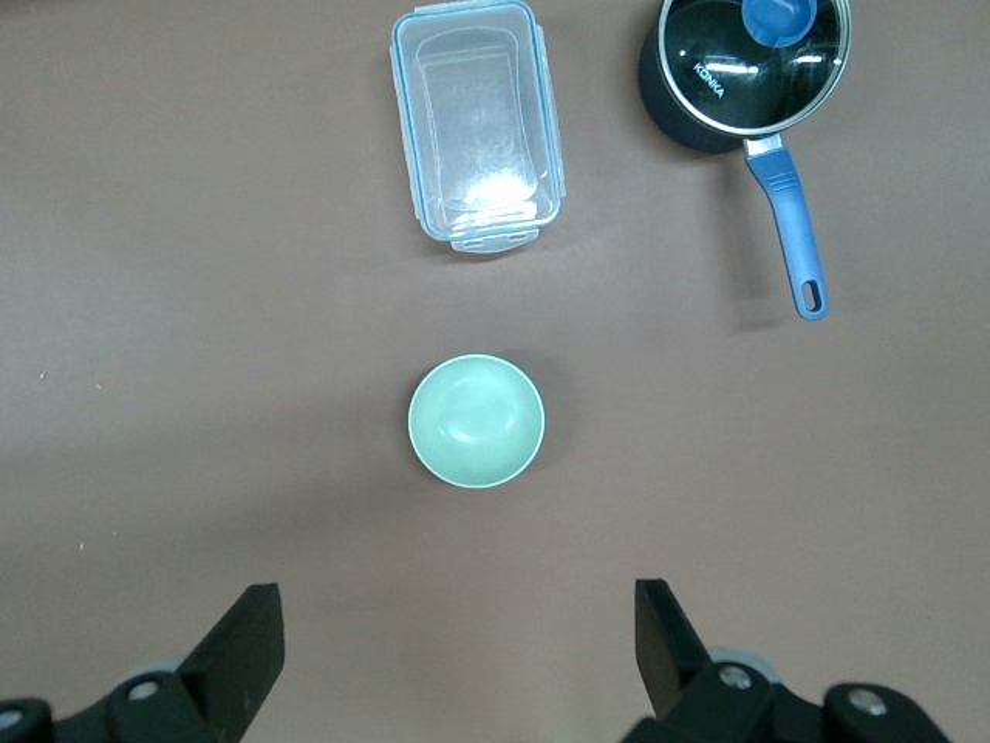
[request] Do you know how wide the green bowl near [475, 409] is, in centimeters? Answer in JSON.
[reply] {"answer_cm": 13.6}
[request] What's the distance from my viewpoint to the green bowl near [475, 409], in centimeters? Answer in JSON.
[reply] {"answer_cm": 62.6}
